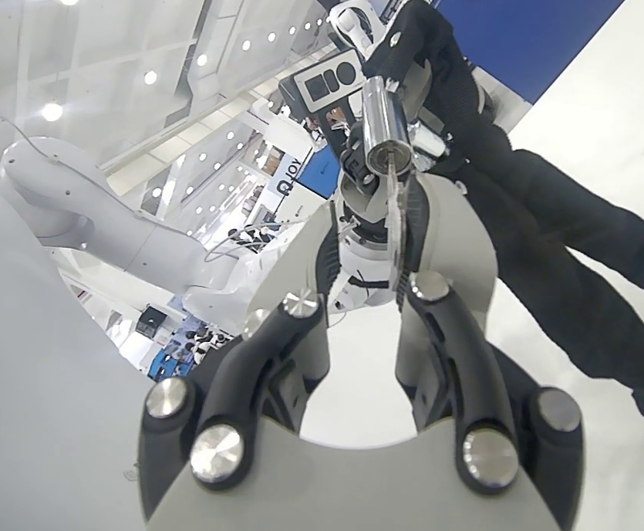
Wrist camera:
> What distance separates the flat silver key at 396,215 from the camera?
about 10.6 cm
> Which of pixel 444,223 and the lock at 380,125 is the camera farther from?
the lock at 380,125
> Which one is less deep in the scene, pixel 136,410 or pixel 233,139?
pixel 136,410
> What distance is there between the lock at 380,125 and pixel 444,223?
about 5.6 cm
> Identify whichever of pixel 517,226 and pixel 238,60 lies farther from the camera.
pixel 238,60
